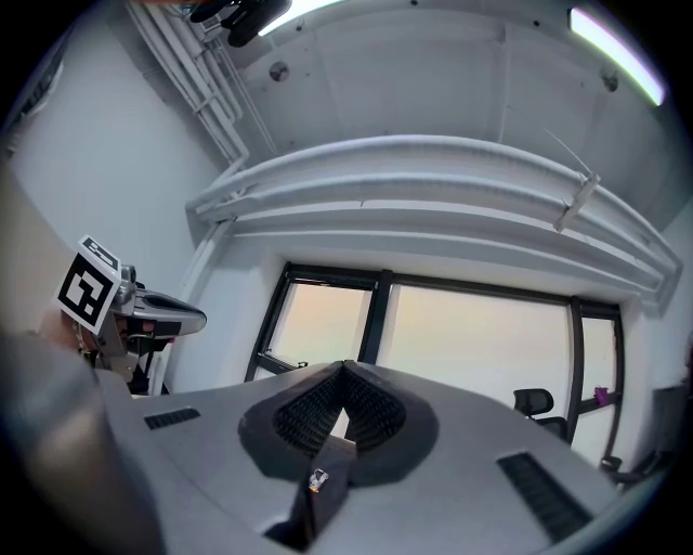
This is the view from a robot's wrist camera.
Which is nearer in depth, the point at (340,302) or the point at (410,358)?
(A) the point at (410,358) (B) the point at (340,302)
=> (A)
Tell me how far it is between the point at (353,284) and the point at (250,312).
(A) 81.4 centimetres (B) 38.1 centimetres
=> (A)
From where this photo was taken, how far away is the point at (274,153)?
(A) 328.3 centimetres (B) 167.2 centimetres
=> (B)
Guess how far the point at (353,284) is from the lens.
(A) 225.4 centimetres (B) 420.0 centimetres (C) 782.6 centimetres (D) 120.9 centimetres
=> (D)
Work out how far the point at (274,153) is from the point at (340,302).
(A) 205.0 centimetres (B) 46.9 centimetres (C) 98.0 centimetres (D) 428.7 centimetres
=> (A)
